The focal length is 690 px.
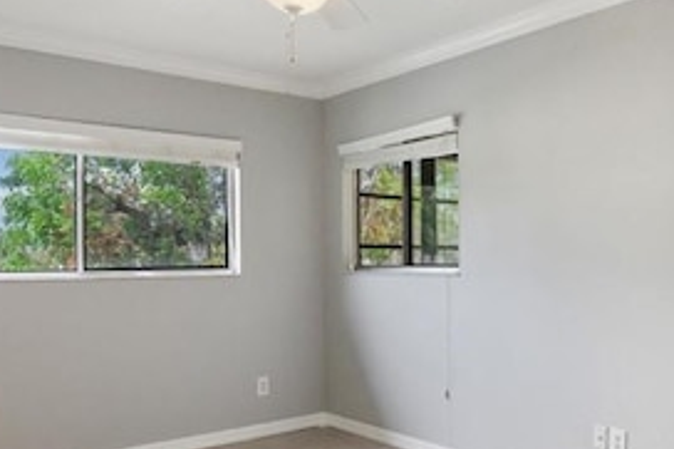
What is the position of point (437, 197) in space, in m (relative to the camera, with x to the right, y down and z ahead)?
(0.65, -0.17, 4.23)

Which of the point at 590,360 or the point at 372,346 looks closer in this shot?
the point at 590,360

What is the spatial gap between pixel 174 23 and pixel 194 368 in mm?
2057

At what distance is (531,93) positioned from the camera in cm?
344

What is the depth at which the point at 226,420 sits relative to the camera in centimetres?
462

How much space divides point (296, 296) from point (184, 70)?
1.62 m

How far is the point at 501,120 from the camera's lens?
11.9 ft

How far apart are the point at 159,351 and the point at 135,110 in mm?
1446

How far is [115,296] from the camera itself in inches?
171

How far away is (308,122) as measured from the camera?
506 centimetres

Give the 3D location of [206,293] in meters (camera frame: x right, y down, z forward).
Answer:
(-0.78, 0.45, 4.63)

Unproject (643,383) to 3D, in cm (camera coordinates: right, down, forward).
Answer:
(135, 70, 280)

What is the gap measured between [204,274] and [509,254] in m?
2.04

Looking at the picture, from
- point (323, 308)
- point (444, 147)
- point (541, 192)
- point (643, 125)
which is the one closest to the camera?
point (643, 125)

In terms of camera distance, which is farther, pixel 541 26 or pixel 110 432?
pixel 110 432

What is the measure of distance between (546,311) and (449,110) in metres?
1.34

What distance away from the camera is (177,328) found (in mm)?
4513

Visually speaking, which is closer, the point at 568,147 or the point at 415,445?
the point at 568,147

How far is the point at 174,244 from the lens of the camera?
182 inches

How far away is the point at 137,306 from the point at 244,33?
5.65 feet

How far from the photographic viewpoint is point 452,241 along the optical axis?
159 inches

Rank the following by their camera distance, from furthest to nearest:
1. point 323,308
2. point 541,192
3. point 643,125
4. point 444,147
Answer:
point 323,308 > point 444,147 > point 541,192 > point 643,125

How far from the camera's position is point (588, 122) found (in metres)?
3.12
